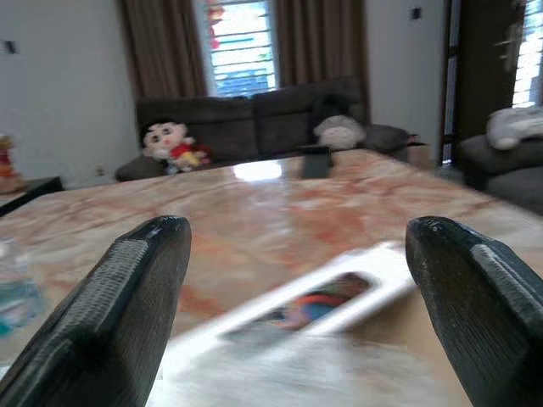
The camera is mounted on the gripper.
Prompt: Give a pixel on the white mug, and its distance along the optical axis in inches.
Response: I don't see a white mug.

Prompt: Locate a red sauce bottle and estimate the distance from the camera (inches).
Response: No red sauce bottle in view, so I can't say.

Prompt: Give me the range from the camera to the point at (389, 216).
Response: It's 18.9 inches away.

Prompt: Find a long white flat package and give the pixel.
Response: (316, 298)

